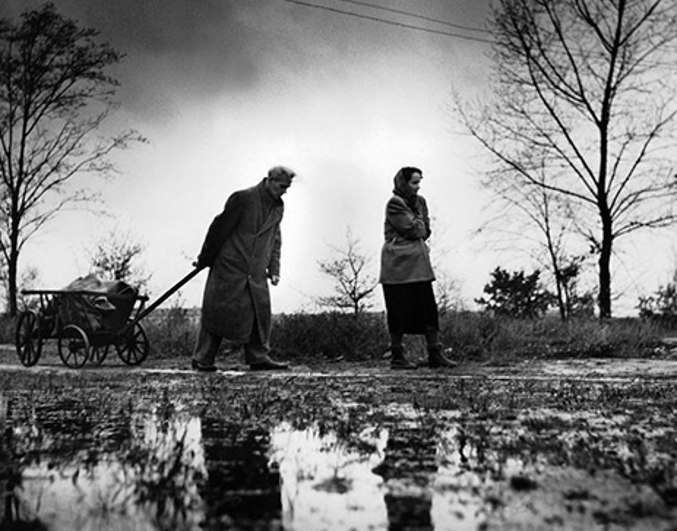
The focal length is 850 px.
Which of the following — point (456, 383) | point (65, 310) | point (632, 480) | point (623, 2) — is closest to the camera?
point (632, 480)

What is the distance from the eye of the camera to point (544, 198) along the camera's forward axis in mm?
21949

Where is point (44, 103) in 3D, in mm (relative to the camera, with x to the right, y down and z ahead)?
(-8544, -4715, 24394)

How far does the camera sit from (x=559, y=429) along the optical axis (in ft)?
11.5

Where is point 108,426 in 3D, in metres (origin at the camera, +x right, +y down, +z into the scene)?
(-1.01, 0.71, 3.74)

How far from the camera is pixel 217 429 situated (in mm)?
3624

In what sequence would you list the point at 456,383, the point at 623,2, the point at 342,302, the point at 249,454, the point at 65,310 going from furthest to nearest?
the point at 342,302 > the point at 623,2 > the point at 65,310 > the point at 456,383 > the point at 249,454

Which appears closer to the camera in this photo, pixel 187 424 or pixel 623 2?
pixel 187 424

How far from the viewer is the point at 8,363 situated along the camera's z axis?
1240 centimetres

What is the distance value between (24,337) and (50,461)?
9.65 meters

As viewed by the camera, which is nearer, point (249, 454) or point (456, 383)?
point (249, 454)

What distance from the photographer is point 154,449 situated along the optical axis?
3016 millimetres

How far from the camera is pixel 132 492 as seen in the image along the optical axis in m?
2.23

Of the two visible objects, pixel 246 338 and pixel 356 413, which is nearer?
pixel 356 413

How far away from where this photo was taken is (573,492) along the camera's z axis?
2198mm

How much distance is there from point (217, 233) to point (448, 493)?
761 cm

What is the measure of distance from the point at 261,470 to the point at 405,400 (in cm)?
247

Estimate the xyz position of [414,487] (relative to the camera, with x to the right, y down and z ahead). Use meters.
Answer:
(0.21, 0.60, 2.32)

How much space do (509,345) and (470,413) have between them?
7.93 m

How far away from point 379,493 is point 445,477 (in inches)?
11.3

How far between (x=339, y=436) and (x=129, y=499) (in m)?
1.40

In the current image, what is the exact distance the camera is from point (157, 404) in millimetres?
4792

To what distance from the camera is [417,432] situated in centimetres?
349
